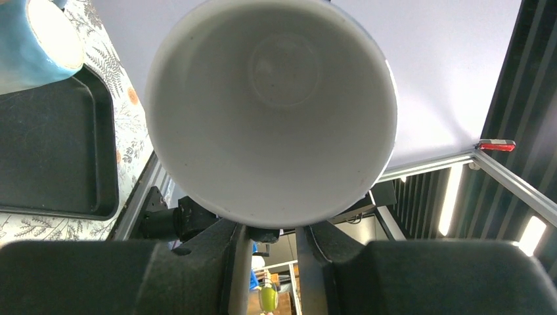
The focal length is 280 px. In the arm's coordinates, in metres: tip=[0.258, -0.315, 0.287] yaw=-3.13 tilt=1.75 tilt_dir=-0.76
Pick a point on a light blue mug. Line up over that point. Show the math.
Light blue mug: pixel (41, 48)
Where the gripper would land: left of the image
Error right in the image ≈ -0.169 m (measured parallel to the ground, though from here the point appears right of the landing spot)
Error up in the image ≈ 0.119 m
Image right, in the arm's axes = (cos(yaw), sin(yaw)) = (cos(-3.13), sin(-3.13)) = (-1.000, -0.012)
Image up, in the arm's axes = (-sin(yaw), cos(yaw)) = (0.012, -1.000)
Move = error right × image right + error up × image up = -0.169 × (-1.000, -0.012) + 0.119 × (0.012, -1.000) = (0.170, -0.117) m
New position = tip + move = (0.258, -0.315) + (0.170, -0.117) = (0.428, -0.432) m
Distance to move = √(0.170² + (-0.117)²) = 0.206 m
Already lined up (within 0.02 m)? 0.206 ≥ 0.02, so no
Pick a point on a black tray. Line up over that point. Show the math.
Black tray: pixel (58, 175)
Where the gripper would land: left of the image
Error right in the image ≈ -0.059 m (measured parallel to the ground, though from here the point appears right of the landing spot)
Error up in the image ≈ 0.214 m
Image right, in the arm's axes = (cos(yaw), sin(yaw)) = (cos(-3.13), sin(-3.13)) = (-1.000, -0.012)
Image up, in the arm's axes = (-sin(yaw), cos(yaw)) = (0.012, -1.000)
Move = error right × image right + error up × image up = -0.059 × (-1.000, -0.012) + 0.214 × (0.012, -1.000) = (0.062, -0.213) m
New position = tip + move = (0.258, -0.315) + (0.062, -0.213) = (0.320, -0.528) m
Distance to move = √(0.062² + (-0.213)²) = 0.222 m
Already lined up (within 0.02 m)? 0.222 ≥ 0.02, so no
